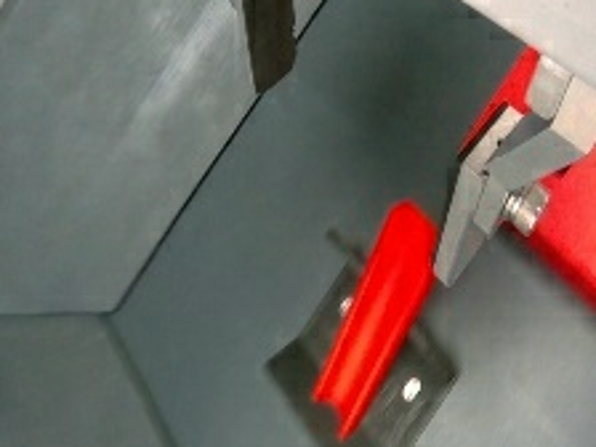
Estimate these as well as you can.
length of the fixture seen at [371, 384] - 0.15m
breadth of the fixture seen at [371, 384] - 0.05m
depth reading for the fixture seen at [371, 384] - 0.30m
